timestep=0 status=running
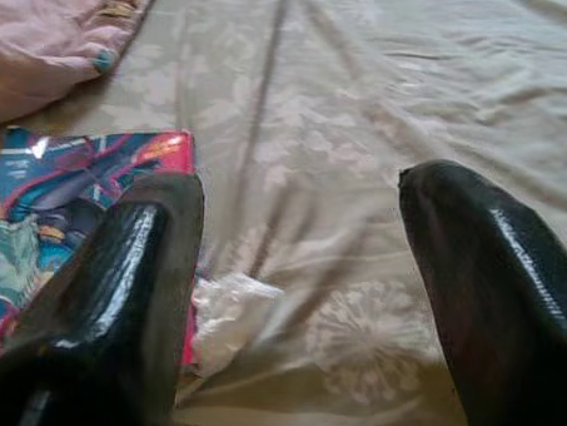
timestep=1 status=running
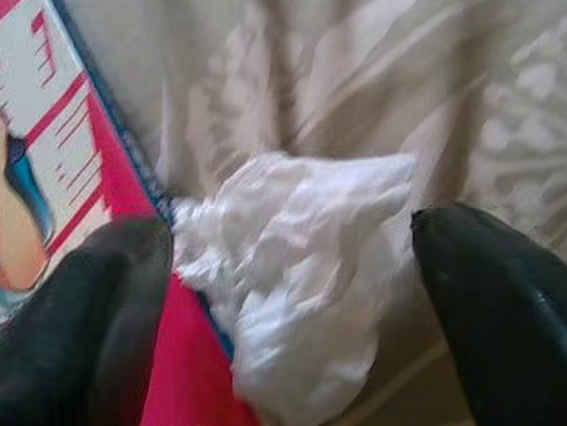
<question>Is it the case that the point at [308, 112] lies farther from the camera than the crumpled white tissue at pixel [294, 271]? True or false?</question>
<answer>True</answer>
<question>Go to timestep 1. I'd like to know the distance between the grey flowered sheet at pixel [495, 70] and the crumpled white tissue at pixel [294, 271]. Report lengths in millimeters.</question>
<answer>Around 78 mm.</answer>
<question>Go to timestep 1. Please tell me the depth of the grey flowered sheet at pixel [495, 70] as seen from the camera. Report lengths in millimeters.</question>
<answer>131 mm from the camera.</answer>
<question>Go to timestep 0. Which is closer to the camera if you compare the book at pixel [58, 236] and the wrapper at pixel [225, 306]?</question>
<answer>The wrapper is the nearer one.</answer>
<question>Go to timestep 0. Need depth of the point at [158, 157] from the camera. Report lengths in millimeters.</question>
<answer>Approximately 407 mm.</answer>
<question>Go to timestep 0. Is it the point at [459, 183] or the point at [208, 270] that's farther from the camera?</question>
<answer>The point at [208, 270] lies farther out.</answer>
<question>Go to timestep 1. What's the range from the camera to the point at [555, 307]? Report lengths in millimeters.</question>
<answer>Somewhere near 63 mm.</answer>
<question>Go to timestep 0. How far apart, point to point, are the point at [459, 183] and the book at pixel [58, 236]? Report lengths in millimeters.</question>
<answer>Best guess: 326 mm.</answer>
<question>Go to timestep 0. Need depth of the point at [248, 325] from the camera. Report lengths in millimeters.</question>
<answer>Depth: 293 mm.</answer>
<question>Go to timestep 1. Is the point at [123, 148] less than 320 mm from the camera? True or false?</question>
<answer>True</answer>
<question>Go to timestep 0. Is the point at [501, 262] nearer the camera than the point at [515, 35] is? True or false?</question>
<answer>True</answer>
